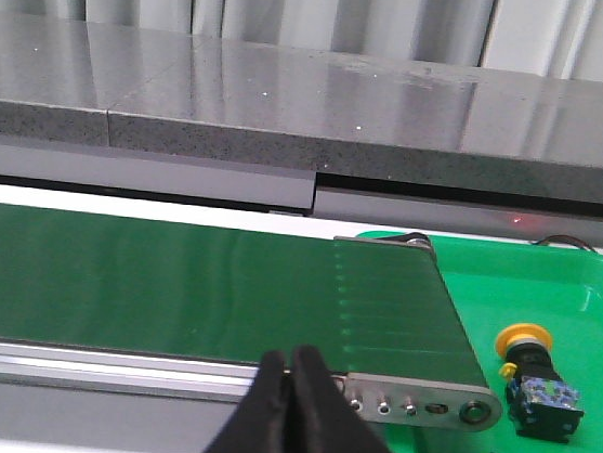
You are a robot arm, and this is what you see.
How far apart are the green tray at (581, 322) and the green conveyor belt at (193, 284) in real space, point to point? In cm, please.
34.1 cm
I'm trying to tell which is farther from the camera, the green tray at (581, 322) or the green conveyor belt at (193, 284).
the green tray
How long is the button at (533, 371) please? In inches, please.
3.3 in
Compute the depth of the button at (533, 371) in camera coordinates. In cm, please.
35.3 cm
